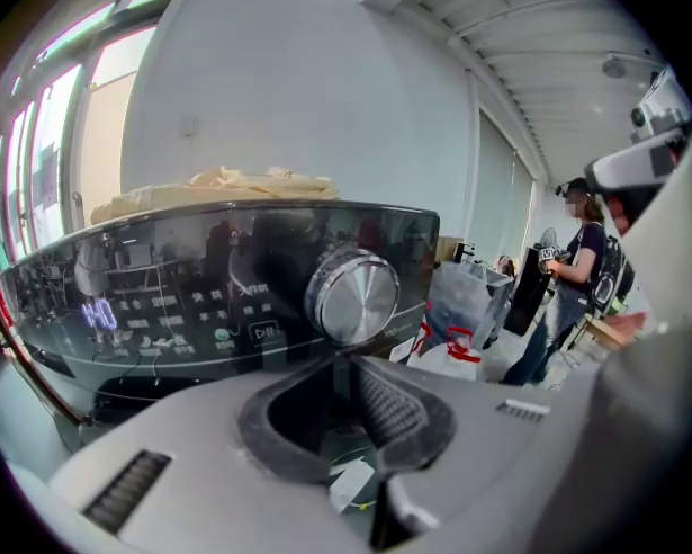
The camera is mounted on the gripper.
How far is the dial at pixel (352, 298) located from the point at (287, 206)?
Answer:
0.071 meters
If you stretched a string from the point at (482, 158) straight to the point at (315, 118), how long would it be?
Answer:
1.917 meters
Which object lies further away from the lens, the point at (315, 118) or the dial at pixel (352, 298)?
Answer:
the point at (315, 118)
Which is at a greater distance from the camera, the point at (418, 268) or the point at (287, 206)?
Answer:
the point at (418, 268)
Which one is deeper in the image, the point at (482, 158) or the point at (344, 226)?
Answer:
the point at (482, 158)
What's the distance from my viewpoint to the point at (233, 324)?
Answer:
0.099 meters
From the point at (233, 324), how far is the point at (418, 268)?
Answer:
0.147 meters
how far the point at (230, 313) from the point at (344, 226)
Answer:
0.093 meters
